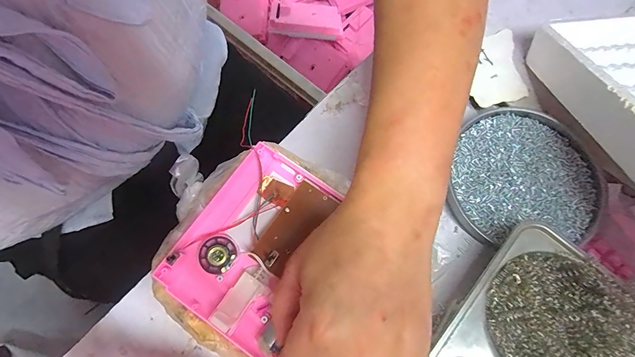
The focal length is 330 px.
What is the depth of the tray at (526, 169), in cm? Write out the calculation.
Edges: (448, 188), (606, 188)
True span ~ 14.6 cm
Span in pixels = 606 - 448 = 158 px
Depth = focal length * true span / span in pixels = 330 * 14.6 / 158 = 30.5 cm
